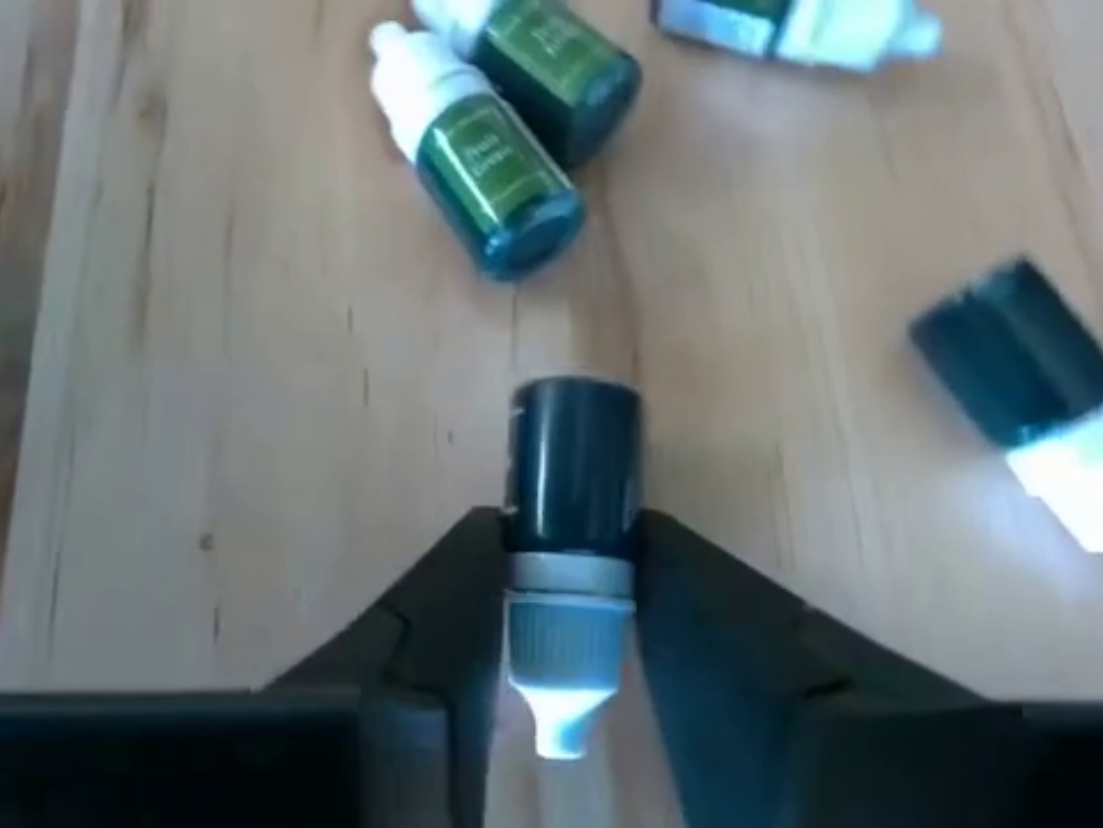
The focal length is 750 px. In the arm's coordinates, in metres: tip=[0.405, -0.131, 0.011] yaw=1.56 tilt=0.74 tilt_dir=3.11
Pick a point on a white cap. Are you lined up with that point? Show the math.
White cap: pixel (568, 642)
Where the gripper would land if lowered vertically: (581, 549)
Offset right in the picture ~ -0.004 m
Offset up in the picture ~ -0.015 m
Picture right, in the arm's axes = (cos(yaw), sin(yaw)) = (cos(1.56), sin(1.56)) = (0.011, 1.000)
Picture up, in the arm's axes = (-sin(yaw), cos(yaw)) = (-1.000, 0.011)
Move = offset right * picture right + offset up * picture up = -0.004 * (0.011, 1.000) + (-0.015) * (-1.000, 0.011) = (0.015, -0.004) m
Goal = tip + move = (0.405, -0.131) + (0.015, -0.004) = (0.420, -0.135) m
Length of the move = sqrt(0.015**2 + (-0.004)**2) = 0.016 m
Lined up (within 0.02 m)? 0.016 < 0.02, so yes
